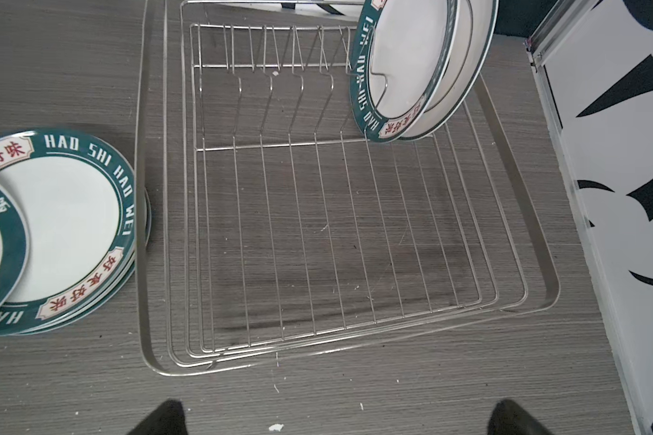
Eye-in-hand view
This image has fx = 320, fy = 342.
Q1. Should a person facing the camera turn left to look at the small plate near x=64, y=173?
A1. No.

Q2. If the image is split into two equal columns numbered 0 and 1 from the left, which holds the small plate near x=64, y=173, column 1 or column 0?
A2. Column 0.

